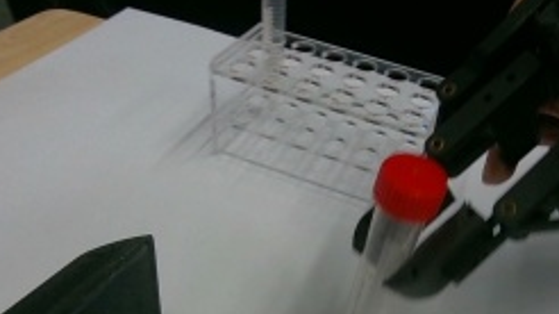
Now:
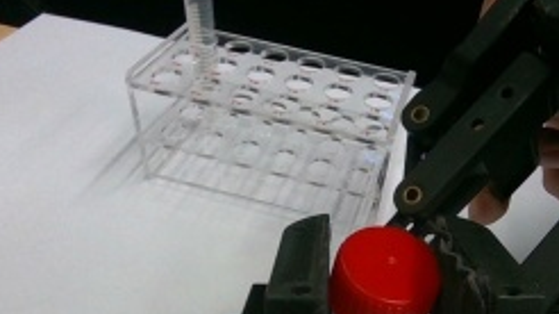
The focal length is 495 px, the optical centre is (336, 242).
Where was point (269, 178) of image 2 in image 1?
[320, 161]
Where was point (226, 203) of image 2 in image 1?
[280, 180]
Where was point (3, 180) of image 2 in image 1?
[95, 145]
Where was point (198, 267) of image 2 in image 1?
[255, 229]
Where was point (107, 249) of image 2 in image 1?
[180, 207]
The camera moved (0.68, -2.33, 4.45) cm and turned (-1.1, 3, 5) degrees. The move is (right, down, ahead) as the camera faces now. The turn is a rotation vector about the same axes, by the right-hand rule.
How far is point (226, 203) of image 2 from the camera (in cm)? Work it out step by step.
Match in image 1: (280, 180)
Lens distortion: small
Corrected for the turn = (280, 180) rotated by (1.1, -3, -5) degrees = (248, 176)
Shift in y = 176 − 203 = -27 px
Pixels from centre = 176 − 242 = -66 px
Depth = (focal length × move down − pixels from centre × move ahead) / shift = (495 × (-2.33) − (-66) × 4.45) / (-27) = (-1153.35 − (-293.7)) / (-27) = -859.65 / (-27) = 31.8 cm
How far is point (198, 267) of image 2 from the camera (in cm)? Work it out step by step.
Match in image 1: (255, 229)
Lens distortion: small
Corrected for the turn = (255, 229) rotated by (1.1, -3, -5) degrees = (227, 228)
Shift in y = 228 − 267 = -39 px
Pixels from centre = 228 − 242 = -14 px
Depth = (focal length × move down − pixels from centre × move ahead) / shift = (495 × (-2.33) − (-14) × 4.45) / (-39) = (-1153.35 − (-62.3)) / (-39) = -1091.05 / (-39) = 28.0 cm
